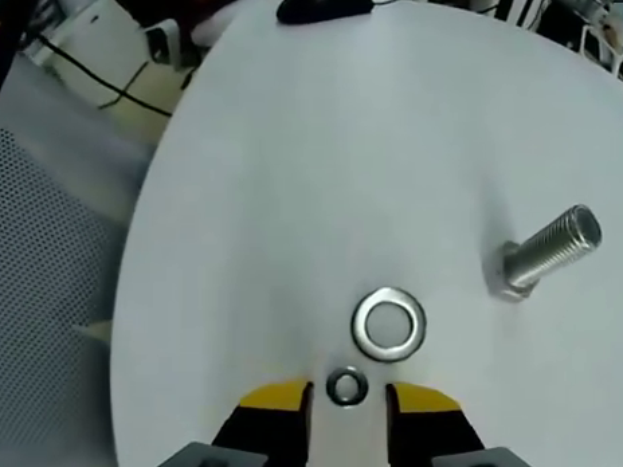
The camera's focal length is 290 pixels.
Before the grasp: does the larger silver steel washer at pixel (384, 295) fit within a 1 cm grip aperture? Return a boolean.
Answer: false
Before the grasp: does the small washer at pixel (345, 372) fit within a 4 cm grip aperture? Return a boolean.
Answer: true
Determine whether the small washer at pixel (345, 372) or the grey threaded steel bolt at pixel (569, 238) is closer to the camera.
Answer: the grey threaded steel bolt
